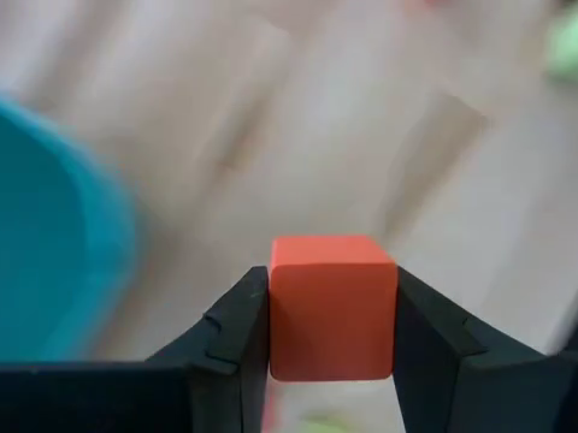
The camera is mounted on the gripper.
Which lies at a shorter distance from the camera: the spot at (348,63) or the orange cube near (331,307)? The orange cube near (331,307).
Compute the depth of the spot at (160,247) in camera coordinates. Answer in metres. About 0.224 m.
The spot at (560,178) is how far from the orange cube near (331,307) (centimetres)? About 21.5 cm.
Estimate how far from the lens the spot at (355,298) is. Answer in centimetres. About 8.7 cm.
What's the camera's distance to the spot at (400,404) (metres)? About 0.086 m.
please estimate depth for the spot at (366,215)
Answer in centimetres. About 22.8 cm.
